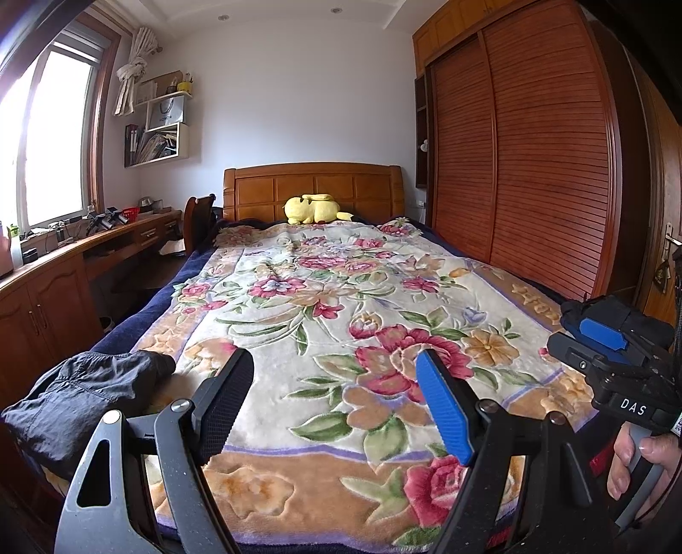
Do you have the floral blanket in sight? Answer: yes
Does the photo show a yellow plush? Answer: yes
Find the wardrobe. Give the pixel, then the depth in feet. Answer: (533, 161), 2.5 feet
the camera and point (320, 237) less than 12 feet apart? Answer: yes
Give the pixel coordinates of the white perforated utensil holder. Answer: not in the image
